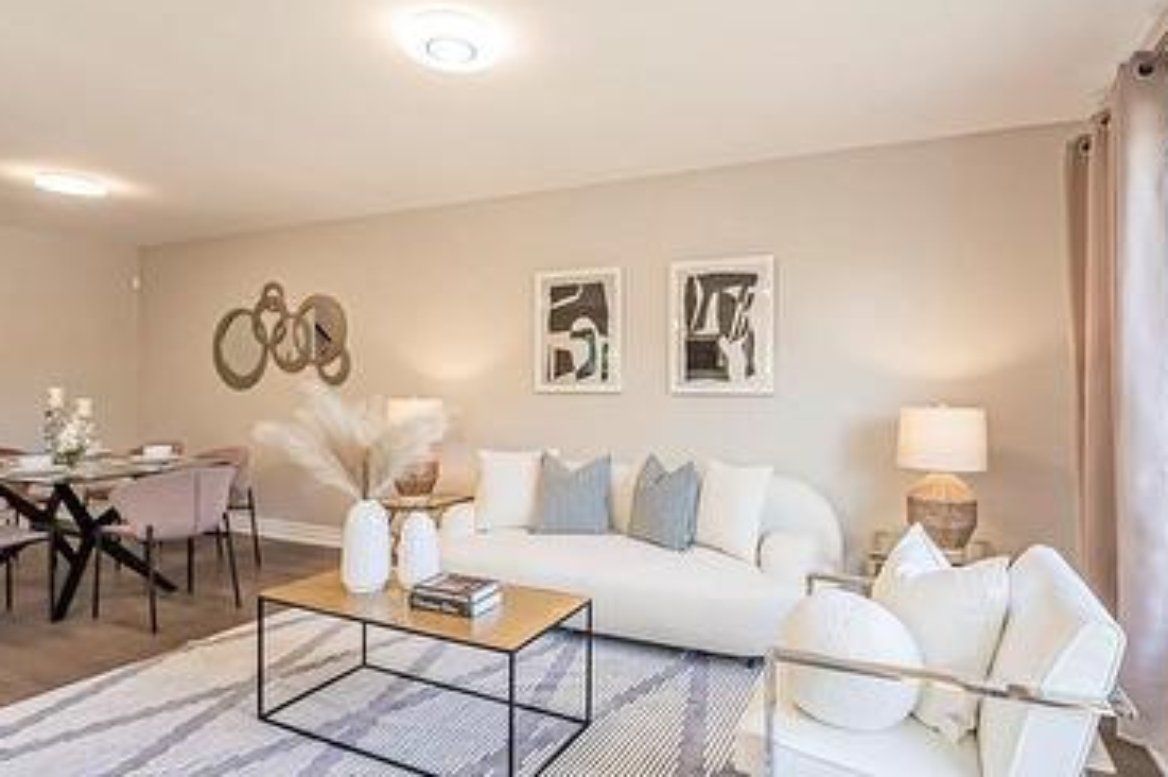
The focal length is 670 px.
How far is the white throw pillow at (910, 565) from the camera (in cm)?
193.1
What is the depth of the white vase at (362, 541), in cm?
249.8
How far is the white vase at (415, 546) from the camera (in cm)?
254.3
